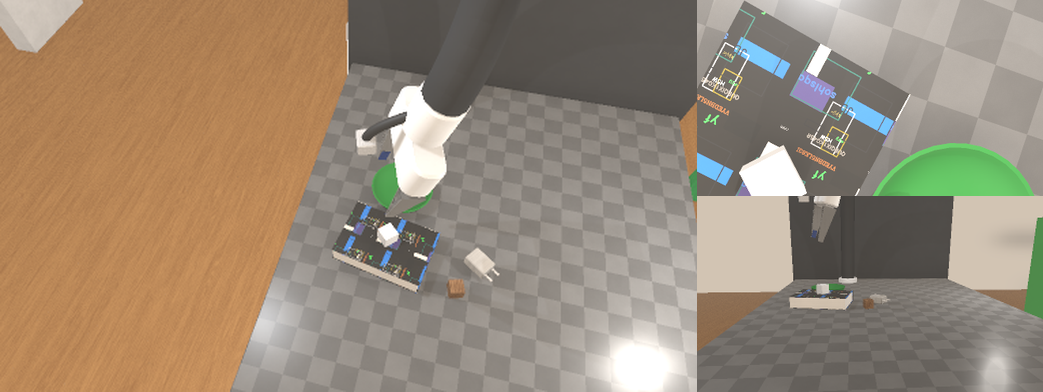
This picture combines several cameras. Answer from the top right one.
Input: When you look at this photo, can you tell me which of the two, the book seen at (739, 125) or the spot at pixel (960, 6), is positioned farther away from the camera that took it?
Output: the spot at pixel (960, 6)
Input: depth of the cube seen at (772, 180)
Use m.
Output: 0.237 m
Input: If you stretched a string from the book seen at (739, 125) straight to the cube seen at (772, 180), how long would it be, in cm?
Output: 4.6 cm
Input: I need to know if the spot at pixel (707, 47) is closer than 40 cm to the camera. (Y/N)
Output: Y
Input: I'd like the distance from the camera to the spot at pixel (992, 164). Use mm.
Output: 307 mm
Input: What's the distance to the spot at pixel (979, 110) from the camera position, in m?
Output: 0.330 m
